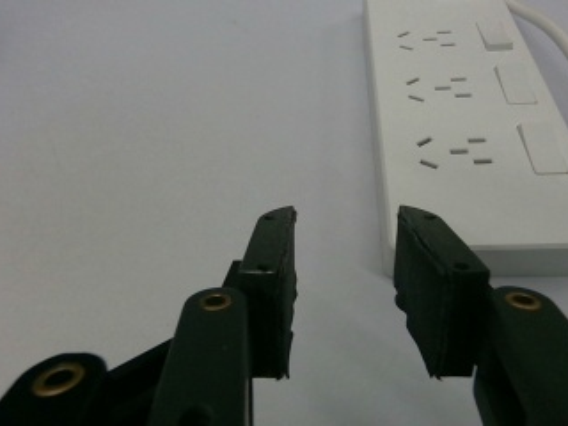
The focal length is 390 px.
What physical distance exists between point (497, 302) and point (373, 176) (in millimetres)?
138

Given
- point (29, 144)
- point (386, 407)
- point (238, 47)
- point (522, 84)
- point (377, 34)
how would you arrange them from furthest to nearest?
point (238, 47) → point (29, 144) → point (377, 34) → point (522, 84) → point (386, 407)

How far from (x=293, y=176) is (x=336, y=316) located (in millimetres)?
80

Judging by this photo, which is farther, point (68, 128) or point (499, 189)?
point (68, 128)

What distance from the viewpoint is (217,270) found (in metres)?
0.180

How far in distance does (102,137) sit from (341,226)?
0.531 feet

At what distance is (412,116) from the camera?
18.4cm

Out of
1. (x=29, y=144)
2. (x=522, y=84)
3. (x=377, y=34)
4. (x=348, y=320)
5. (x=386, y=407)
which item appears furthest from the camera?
(x=29, y=144)

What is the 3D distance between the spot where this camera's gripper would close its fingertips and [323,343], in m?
0.062

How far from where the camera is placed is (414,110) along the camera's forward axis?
18.6 centimetres

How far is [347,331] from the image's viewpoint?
0.155 meters

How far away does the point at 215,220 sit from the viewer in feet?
0.646

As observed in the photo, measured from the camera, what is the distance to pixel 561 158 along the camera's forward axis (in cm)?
15.6

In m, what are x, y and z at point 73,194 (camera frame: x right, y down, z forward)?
(-0.116, -0.010, 0.222)

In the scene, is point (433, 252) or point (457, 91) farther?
point (457, 91)

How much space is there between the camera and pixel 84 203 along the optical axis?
0.711 ft

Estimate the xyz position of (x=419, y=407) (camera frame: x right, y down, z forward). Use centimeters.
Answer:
(4.9, 7.0, 13.5)

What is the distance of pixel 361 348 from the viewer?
15.0cm

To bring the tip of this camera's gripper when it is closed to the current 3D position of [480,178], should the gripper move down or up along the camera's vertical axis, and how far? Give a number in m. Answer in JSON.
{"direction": "up", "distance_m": 0.021}

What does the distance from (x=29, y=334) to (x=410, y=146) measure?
189 millimetres

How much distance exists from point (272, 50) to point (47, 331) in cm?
21.7

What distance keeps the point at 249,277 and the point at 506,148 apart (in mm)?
145

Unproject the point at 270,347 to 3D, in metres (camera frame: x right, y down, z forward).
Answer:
(-0.002, 0.026, 0.076)

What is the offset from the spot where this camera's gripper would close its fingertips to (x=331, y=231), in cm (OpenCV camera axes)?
(0.5, 0.2, 7.2)

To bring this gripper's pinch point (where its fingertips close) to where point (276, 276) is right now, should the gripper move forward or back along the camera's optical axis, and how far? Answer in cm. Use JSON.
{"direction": "back", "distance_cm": 3.8}

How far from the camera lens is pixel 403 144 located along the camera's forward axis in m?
0.175

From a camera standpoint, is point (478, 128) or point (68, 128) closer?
point (478, 128)
